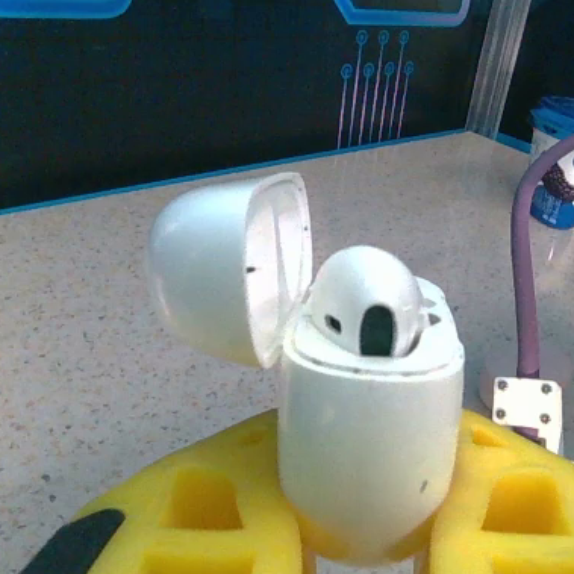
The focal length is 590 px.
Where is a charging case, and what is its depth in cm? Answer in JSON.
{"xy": [367, 424], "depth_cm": 5.6}
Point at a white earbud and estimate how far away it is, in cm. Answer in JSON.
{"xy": [367, 297], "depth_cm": 6.1}
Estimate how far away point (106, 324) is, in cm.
35.6
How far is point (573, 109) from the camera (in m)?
0.562
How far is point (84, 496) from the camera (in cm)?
25.2
